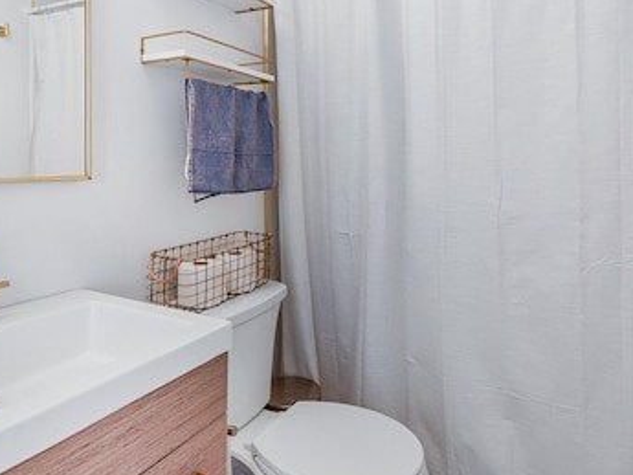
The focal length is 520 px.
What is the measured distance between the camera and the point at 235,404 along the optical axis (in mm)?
1430

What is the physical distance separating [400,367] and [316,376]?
318 mm

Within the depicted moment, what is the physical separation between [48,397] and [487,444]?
1.38 metres

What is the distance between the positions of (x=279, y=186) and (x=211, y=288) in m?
0.66

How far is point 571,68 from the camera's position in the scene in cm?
144

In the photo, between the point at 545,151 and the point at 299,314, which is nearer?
the point at 545,151

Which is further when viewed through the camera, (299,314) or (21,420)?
(299,314)

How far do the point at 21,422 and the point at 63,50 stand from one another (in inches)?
33.3

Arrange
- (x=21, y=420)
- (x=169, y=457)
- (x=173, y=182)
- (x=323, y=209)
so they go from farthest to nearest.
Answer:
1. (x=323, y=209)
2. (x=173, y=182)
3. (x=169, y=457)
4. (x=21, y=420)

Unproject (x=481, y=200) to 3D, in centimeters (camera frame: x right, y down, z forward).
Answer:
(48, -12, 159)

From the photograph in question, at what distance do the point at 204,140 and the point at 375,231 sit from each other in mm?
671

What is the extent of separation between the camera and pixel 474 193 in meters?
1.60

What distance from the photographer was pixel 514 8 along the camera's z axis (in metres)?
1.47

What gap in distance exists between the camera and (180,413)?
891 mm

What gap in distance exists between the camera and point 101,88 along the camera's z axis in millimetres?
1215

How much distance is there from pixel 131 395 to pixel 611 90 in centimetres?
138

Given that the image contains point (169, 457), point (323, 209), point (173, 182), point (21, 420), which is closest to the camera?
point (21, 420)

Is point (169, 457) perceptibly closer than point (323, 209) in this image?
Yes

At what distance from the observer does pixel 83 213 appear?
47.3 inches

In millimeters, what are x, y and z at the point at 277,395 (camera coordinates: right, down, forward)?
(-138, 512, 1796)

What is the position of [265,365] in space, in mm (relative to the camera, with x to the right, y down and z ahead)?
(-159, 367, 1568)

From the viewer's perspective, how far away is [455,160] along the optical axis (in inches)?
63.2

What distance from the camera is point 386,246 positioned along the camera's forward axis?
1.76 m
